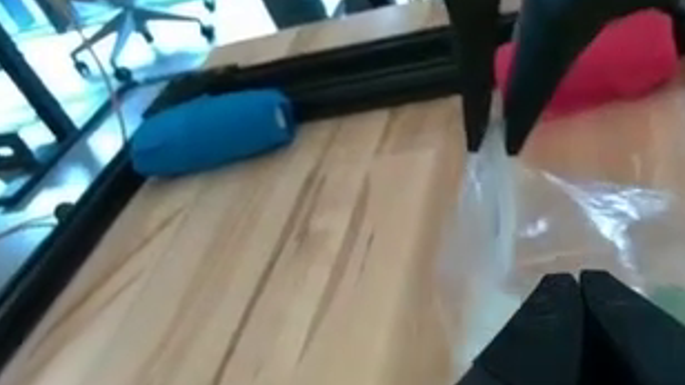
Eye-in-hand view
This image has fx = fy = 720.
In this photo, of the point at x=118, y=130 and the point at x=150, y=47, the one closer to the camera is the point at x=118, y=130.
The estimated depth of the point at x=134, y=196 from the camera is 0.6 m.
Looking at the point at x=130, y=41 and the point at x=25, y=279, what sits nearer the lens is the point at x=25, y=279.
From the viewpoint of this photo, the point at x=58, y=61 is 3.6 m away.
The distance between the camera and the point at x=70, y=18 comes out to 3.3 m.
